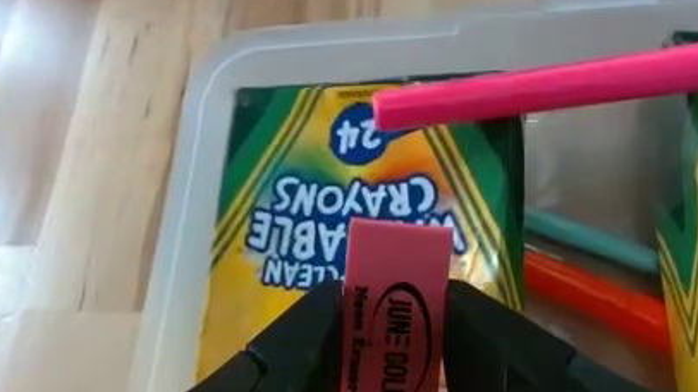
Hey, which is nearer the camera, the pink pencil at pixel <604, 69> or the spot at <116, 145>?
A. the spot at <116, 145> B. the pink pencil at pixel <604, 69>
B
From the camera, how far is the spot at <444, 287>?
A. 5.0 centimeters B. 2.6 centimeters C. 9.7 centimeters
C
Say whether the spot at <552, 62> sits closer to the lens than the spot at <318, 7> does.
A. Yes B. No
A
